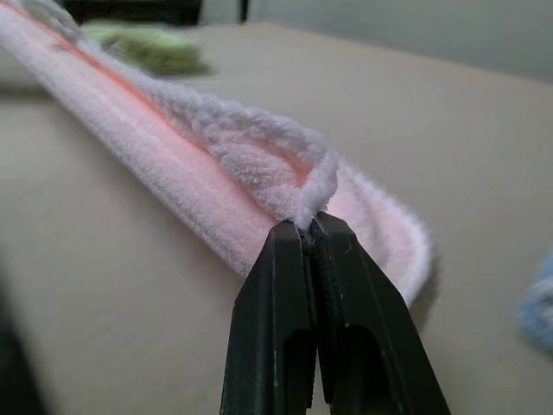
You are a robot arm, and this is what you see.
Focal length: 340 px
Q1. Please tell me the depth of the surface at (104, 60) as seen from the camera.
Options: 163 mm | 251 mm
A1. 251 mm

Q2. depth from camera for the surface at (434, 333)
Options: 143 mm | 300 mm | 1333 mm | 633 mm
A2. 143 mm

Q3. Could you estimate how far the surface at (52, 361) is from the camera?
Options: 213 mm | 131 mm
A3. 131 mm

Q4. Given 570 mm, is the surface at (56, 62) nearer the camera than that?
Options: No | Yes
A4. Yes

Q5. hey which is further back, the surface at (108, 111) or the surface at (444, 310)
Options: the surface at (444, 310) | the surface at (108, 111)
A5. the surface at (108, 111)

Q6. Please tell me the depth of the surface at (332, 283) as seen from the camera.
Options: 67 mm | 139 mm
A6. 67 mm

